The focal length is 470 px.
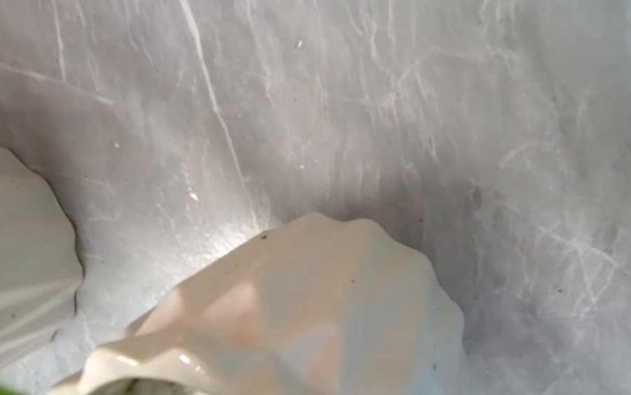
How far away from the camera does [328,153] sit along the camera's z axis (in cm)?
18.5

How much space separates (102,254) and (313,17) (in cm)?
12.8

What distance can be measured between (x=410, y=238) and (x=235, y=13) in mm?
100

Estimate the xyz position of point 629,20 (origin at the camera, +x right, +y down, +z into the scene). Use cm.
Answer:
(10.5, -5.4, 15.2)

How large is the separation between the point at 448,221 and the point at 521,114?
4.4 cm

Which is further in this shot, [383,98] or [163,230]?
[163,230]

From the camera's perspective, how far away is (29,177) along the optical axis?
0.214 meters

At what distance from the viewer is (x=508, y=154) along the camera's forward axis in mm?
167

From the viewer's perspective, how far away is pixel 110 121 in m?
0.207

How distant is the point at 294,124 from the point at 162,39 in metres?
0.057

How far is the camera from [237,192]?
7.75 inches

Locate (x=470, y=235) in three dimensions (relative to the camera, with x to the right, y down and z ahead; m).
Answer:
(0.060, 0.014, 0.174)

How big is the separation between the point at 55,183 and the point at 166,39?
7.6cm

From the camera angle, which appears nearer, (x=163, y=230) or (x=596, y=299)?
(x=596, y=299)

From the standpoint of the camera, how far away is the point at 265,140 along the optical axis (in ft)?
0.627

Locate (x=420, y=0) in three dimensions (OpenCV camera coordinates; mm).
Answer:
(38, -62, 170)

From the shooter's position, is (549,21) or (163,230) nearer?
(549,21)

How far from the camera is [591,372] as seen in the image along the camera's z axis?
0.547 feet

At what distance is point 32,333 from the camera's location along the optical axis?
0.667 feet

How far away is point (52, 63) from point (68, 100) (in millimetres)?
14

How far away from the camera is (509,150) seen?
167 millimetres
